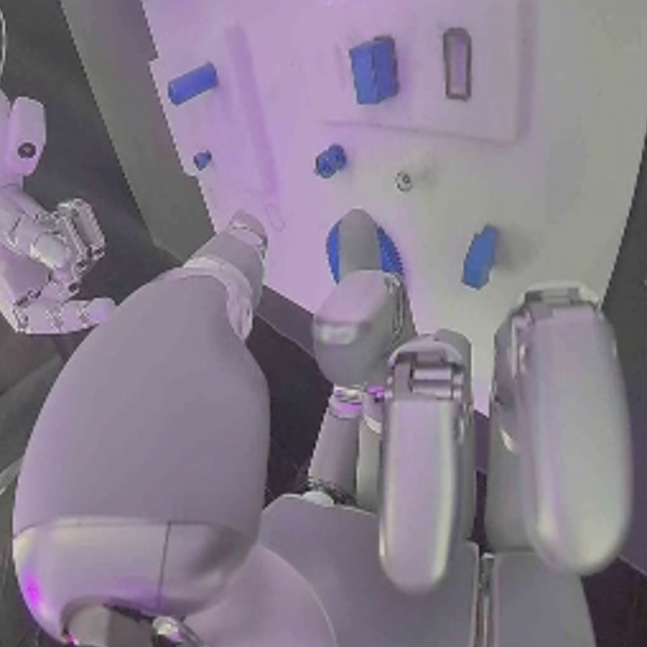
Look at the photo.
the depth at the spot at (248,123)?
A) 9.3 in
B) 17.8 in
A

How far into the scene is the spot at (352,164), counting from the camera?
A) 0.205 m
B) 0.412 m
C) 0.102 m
A

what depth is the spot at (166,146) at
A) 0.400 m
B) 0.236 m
A

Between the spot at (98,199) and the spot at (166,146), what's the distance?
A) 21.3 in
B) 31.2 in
B

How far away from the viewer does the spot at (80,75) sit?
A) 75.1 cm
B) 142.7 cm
A

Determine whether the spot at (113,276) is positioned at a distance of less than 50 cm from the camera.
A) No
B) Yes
A

